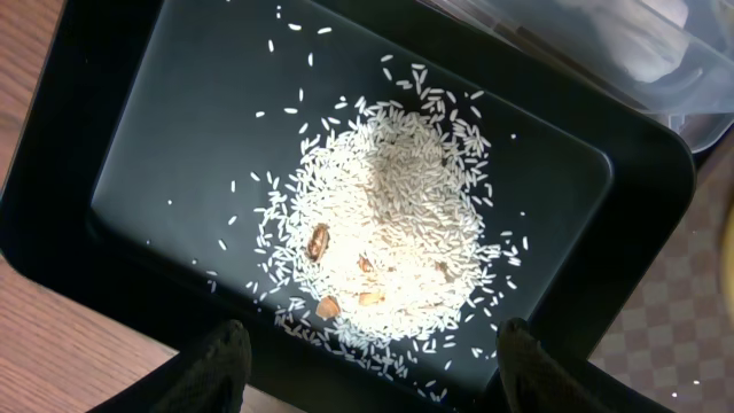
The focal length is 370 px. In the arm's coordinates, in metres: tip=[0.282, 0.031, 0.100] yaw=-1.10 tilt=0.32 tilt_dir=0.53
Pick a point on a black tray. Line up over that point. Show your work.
Black tray: pixel (592, 171)
Where the gripper would land: (372, 244)
Error right in the picture ≈ 0.115 m
Error up in the picture ≈ 0.040 m
Picture right, in the arm's axes = (cos(yaw), sin(yaw)) = (cos(-1.10), sin(-1.10)) = (0.454, -0.891)
Picture up, in the arm's axes = (-sin(yaw), cos(yaw)) = (0.891, 0.454)
Move = error right · picture right + error up · picture up = 0.115 · (0.454, -0.891) + 0.040 · (0.891, 0.454) = (0.088, -0.084) m
Target = tip + move = (0.282, 0.031) + (0.088, -0.084) = (0.370, -0.053) m
Length of the move = √(0.088² + (-0.084)²) = 0.122 m
Lined up already (within 0.02 m)? 0.122 ≥ 0.02, so no
